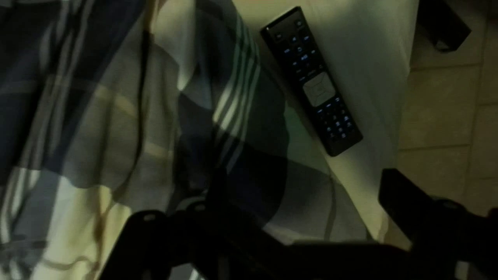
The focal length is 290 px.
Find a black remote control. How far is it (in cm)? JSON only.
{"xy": [313, 83], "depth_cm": 34.2}
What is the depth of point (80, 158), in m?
0.231
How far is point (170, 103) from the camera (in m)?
0.239
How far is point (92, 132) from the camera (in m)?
0.230
